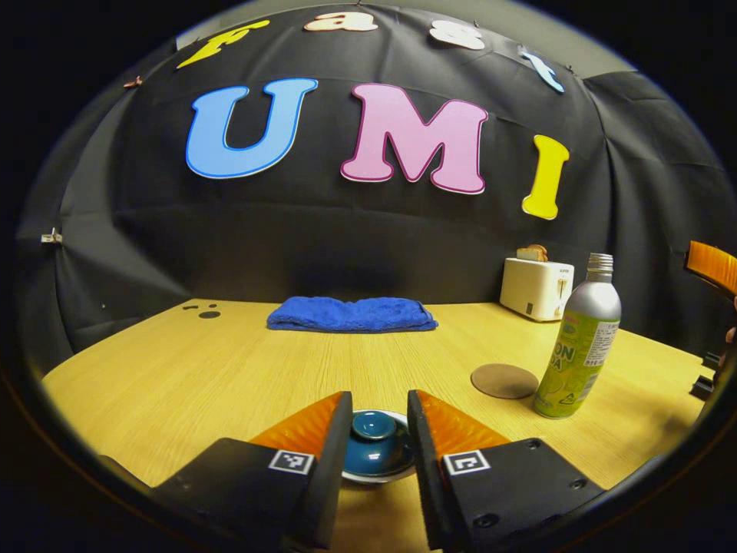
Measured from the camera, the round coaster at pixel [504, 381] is 0.235 meters away.
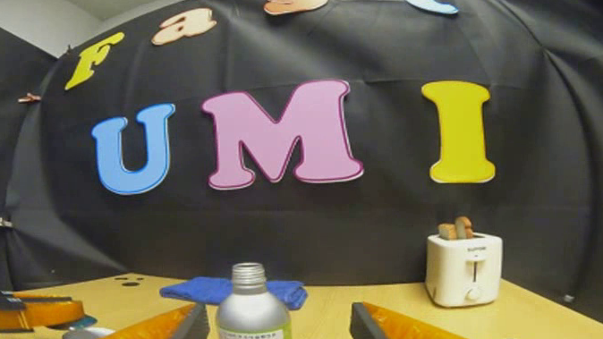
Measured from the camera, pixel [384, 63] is 0.778 meters away.
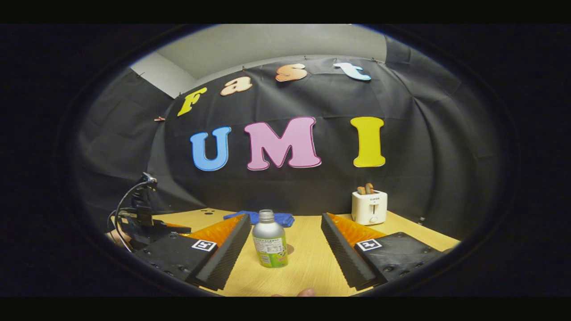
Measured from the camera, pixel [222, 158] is 0.864 meters away.
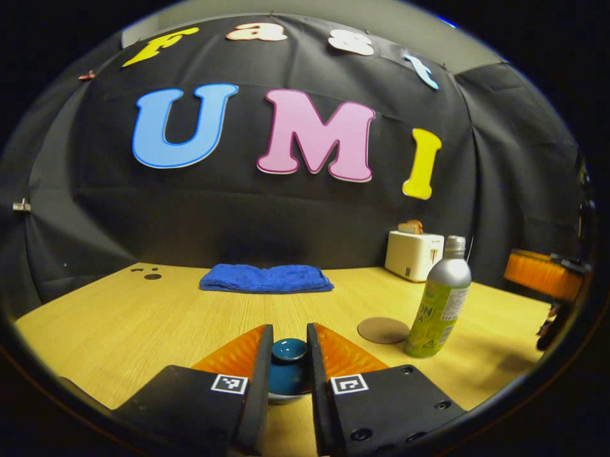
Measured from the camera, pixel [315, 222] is 0.599 meters away.
